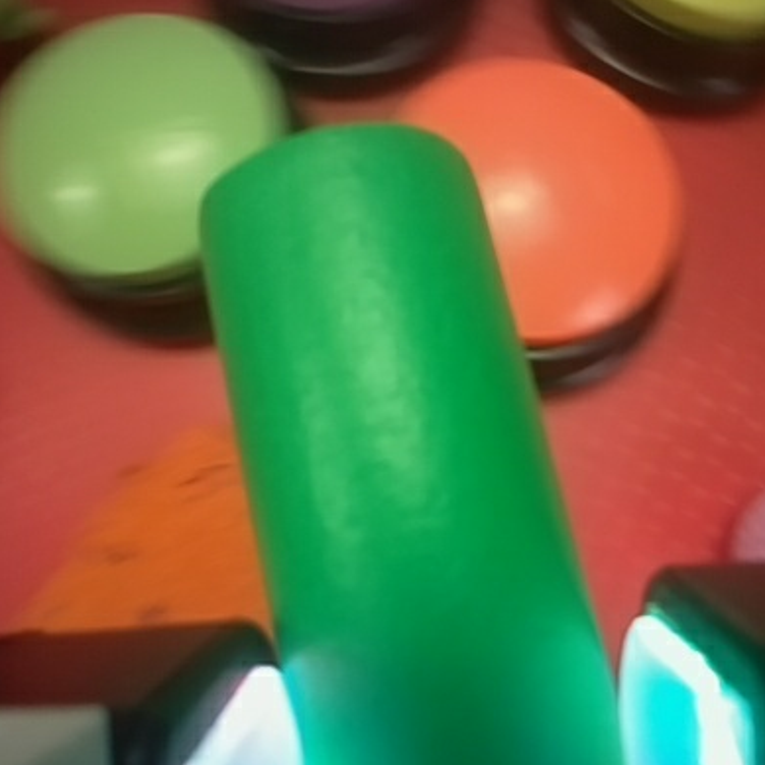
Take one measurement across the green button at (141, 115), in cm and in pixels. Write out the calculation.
Physical span: about 7.5 cm
Opposite edges: (67, 288), (184, 16)
Span in the image = sqrt((184 - 67)^2 + (288 - 16)^2) = 296 px
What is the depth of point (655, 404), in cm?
18.7
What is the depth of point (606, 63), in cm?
18.6
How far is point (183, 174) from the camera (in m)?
0.150
